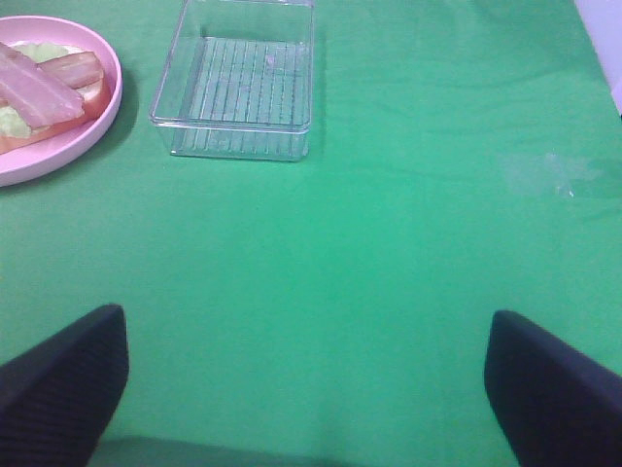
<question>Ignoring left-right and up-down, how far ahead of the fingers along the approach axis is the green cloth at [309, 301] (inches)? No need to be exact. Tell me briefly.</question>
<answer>Still 8 in.</answer>
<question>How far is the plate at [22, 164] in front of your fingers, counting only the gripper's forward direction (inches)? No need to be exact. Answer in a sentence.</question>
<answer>The plate is 11 in ahead.</answer>
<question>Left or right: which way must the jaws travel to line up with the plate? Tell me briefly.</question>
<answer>Should be left.</answer>
